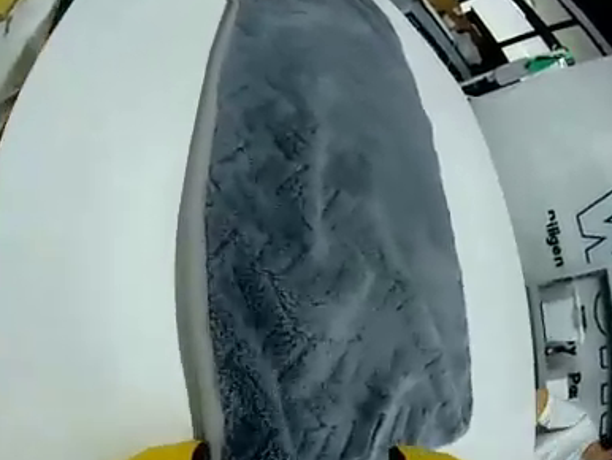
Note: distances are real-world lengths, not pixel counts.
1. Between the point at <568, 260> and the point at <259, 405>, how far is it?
roughly 2.630 m
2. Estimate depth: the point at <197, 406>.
roughly 0.114 m
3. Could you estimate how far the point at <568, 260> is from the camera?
roughly 1.898 m
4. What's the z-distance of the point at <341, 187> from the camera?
roughly 0.224 m
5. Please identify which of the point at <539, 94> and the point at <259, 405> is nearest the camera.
the point at <259, 405>
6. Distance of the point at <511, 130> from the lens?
roughly 2.285 m
